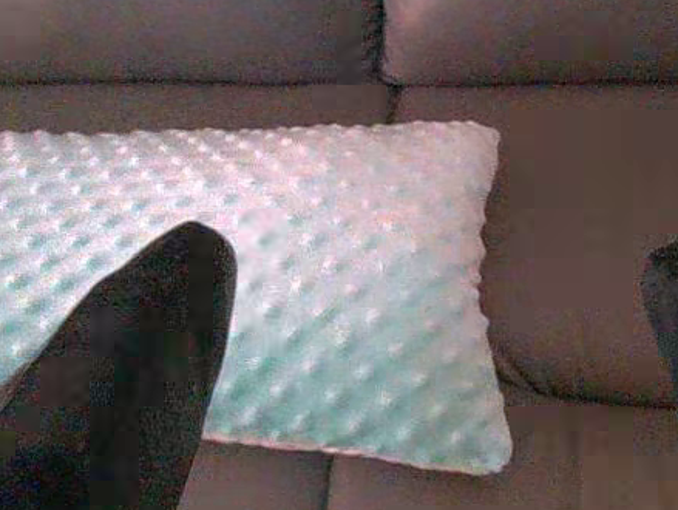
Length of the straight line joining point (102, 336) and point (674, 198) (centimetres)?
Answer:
49.2 cm
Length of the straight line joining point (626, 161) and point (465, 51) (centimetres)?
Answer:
18.1 cm
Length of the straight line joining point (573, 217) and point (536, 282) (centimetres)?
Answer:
7.0 cm
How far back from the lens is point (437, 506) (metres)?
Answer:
0.344 m
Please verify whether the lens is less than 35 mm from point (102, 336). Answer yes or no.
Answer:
no
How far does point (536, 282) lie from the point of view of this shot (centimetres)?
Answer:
43.4 cm
